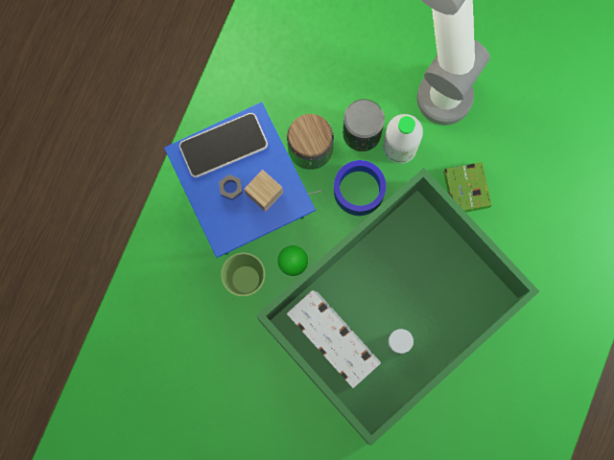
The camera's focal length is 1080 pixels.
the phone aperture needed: 0.07m
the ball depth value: 1.98m
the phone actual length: 0.15m
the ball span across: 0.05m
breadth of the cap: 0.04m
